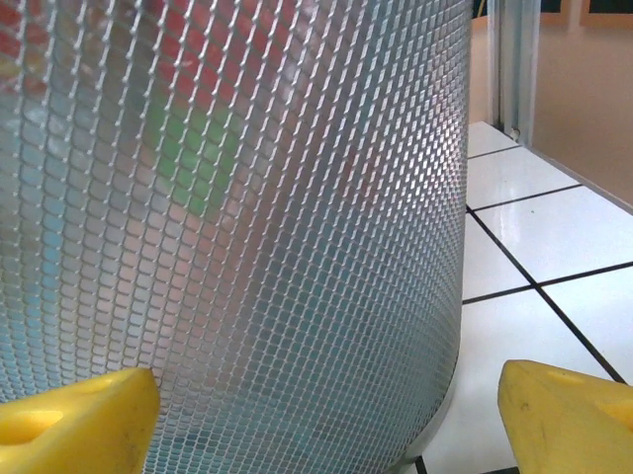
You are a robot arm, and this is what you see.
Report the depth value at the spot at [482, 450]. 169 millimeters
what is distance of the spot at [165, 400] to the camera 108 millimeters
What's the depth of the spot at [482, 309] in this frame? 235 millimeters
how far away is the spot at [151, 392] from the camera in this shot 93 millimeters
